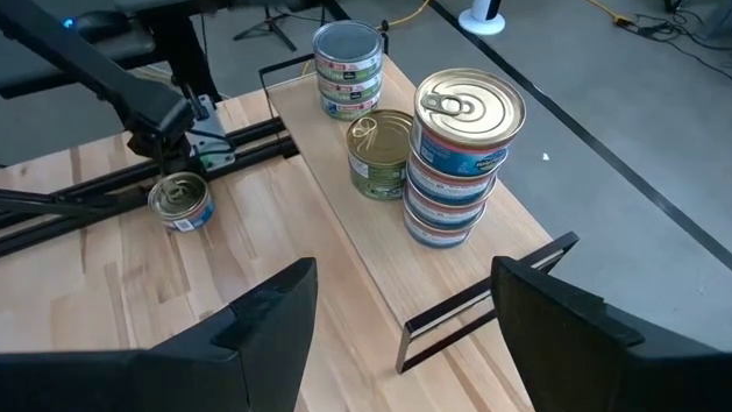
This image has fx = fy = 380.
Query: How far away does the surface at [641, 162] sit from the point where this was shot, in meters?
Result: Approximately 1.82 metres
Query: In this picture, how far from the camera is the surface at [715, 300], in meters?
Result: Approximately 1.41 metres
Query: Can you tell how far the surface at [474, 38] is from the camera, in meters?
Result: Approximately 2.43 metres
